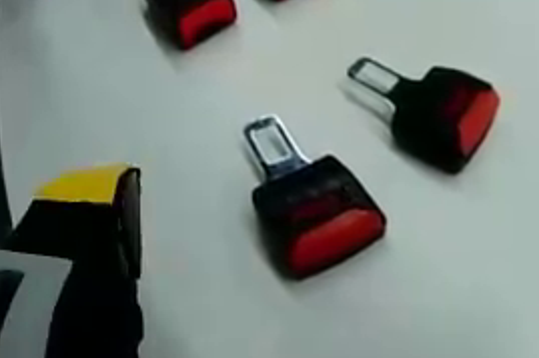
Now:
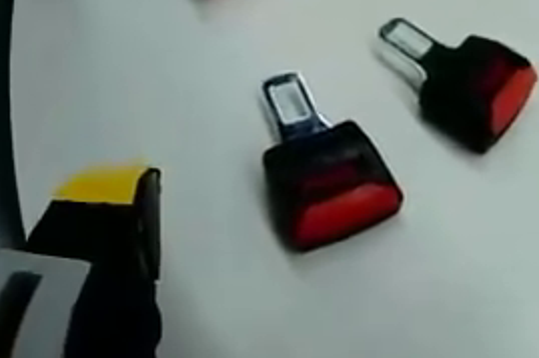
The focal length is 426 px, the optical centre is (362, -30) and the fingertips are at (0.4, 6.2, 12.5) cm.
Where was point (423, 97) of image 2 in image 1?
[394, 127]
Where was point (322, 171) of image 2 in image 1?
[308, 203]
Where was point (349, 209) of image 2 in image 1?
[338, 235]
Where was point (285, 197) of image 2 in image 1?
[276, 230]
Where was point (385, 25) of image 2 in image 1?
[353, 65]
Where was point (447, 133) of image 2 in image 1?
[420, 158]
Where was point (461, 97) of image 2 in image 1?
[430, 124]
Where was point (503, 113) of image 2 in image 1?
[471, 135]
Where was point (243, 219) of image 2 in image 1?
[239, 254]
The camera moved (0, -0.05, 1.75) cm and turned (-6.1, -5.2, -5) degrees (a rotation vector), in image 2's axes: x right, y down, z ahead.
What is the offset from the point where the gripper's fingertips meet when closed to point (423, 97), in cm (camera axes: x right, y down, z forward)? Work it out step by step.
In image 1: (394, 127)
Lens distortion: too large to triangulate
Depth ≈ 21.1 cm
Right of the camera ≈ 3.1 cm
Down from the camera ≈ 6.5 cm
Offset = (right, down, depth) − fingertips = (3.1, 6.5, 21.1) − (0.4, 6.2, 12.5) = (2.7, 0.3, 8.6) cm
Would closing now pinch that exact spot? no
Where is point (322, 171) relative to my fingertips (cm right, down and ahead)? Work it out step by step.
In image 1: (308, 203)
Lens distortion: too large to triangulate
Depth ≈ 16.5 cm
Right of the camera ≈ -1.7 cm
Down from the camera ≈ 8.5 cm
Offset = (right, down, depth) − fingertips = (-1.7, 8.5, 16.5) − (0.4, 6.2, 12.5) = (-2.1, 2.3, 4.0) cm
Would closing now pinch that exact spot? no
